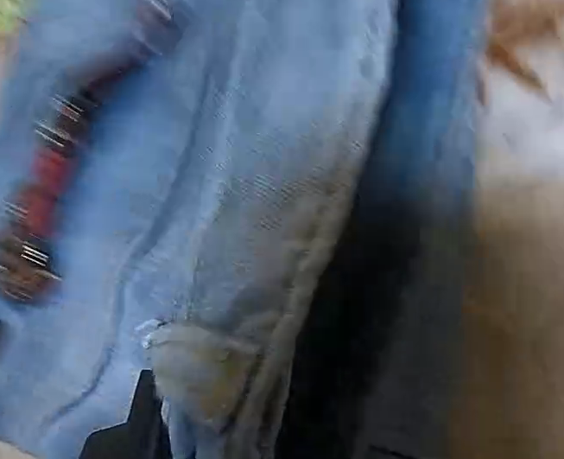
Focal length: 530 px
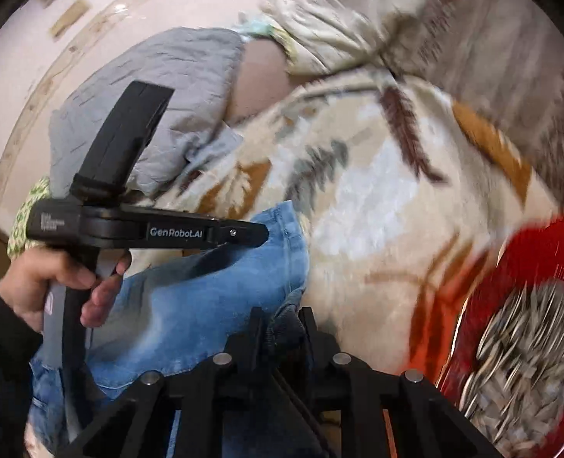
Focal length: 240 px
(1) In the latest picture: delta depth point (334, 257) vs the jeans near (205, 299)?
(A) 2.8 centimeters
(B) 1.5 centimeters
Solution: A
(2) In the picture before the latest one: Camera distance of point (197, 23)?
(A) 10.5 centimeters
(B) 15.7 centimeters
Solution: B
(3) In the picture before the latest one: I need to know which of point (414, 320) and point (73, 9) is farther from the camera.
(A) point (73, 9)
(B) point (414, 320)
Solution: A
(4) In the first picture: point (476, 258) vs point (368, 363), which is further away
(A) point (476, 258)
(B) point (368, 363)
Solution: A
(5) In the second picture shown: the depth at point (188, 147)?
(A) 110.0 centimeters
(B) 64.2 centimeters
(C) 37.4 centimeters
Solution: C
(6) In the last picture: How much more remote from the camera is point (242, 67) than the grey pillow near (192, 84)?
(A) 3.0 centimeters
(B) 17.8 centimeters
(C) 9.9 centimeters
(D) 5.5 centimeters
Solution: D
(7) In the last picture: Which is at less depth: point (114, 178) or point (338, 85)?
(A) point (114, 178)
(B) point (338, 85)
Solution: A
